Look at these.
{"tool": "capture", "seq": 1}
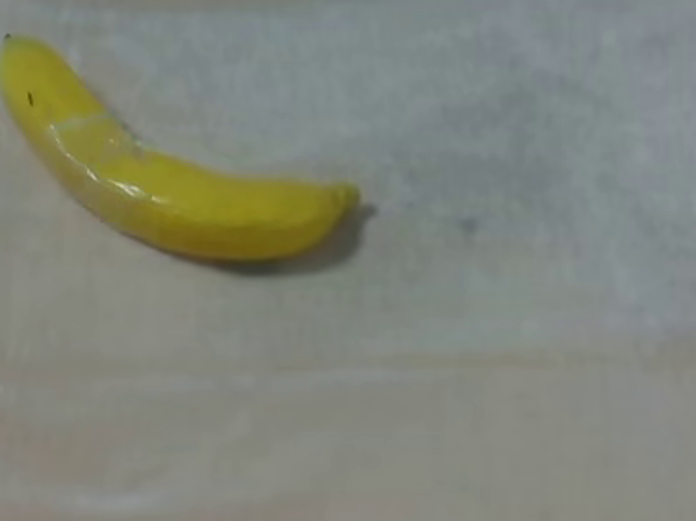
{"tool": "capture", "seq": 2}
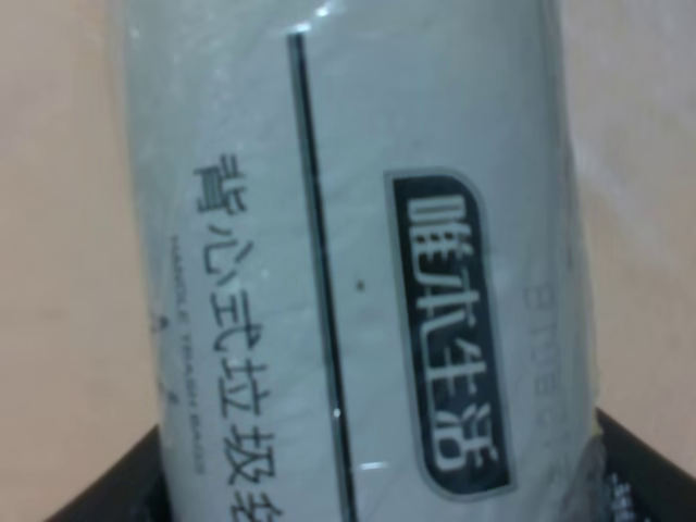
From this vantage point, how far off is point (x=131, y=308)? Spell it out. Thirty-one centimetres.
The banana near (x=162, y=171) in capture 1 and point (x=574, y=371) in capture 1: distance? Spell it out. Eighteen centimetres.
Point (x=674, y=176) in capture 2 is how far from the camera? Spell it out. Thirty-two centimetres.
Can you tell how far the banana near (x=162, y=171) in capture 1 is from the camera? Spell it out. Forty-four centimetres.
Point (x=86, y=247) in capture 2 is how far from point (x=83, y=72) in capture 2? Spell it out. Ten centimetres.
